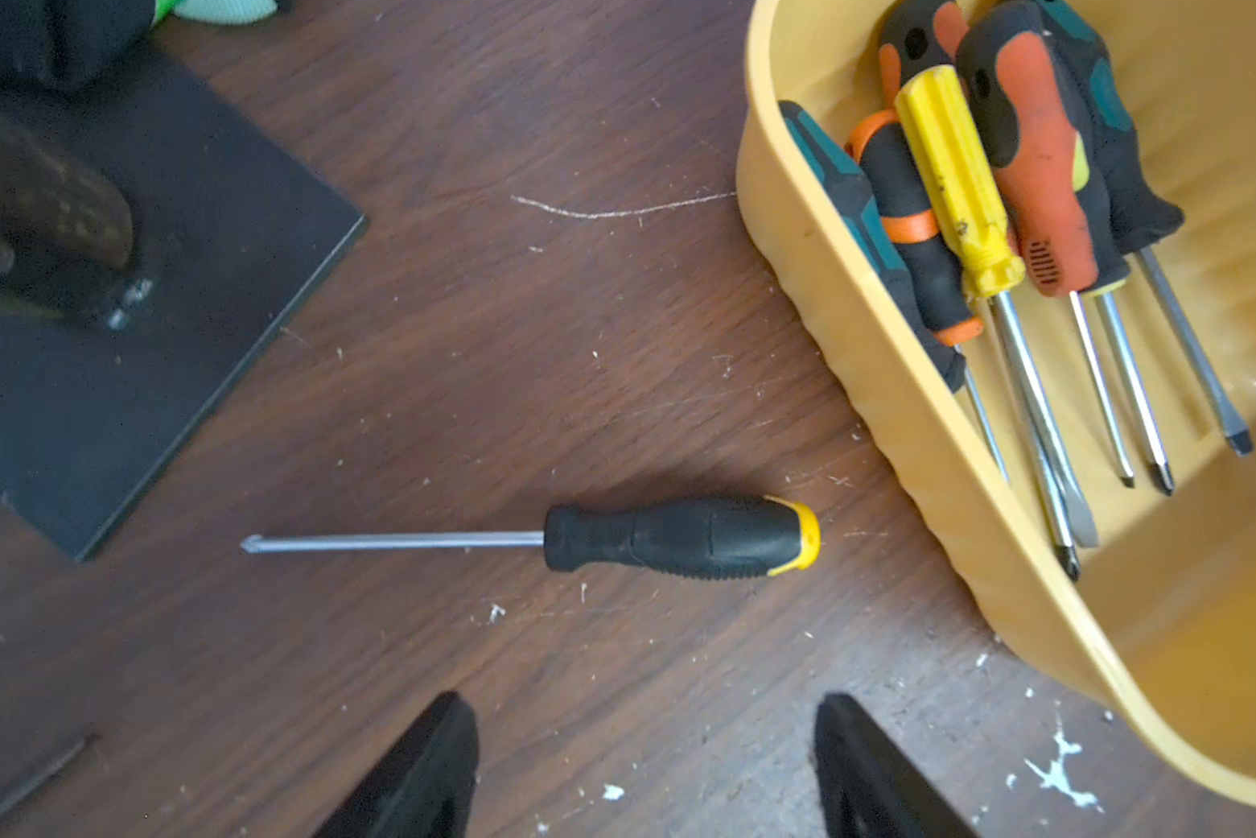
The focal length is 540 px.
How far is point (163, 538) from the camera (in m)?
0.18
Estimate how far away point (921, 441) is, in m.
0.15
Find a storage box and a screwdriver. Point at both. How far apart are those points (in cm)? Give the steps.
Storage box: at (1229, 628), depth ≈ 17.8 cm
Screwdriver: at (704, 538), depth ≈ 16.7 cm
Gap in the image plane ≈ 17.7 cm
Depth gap = 17.8 - 16.7 = 1.1 cm
Straight-line distance = √(gap in the image plane² + depth gap²) = √(17.7² + 1.1²) = 17.7 cm
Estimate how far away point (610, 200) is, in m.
0.20
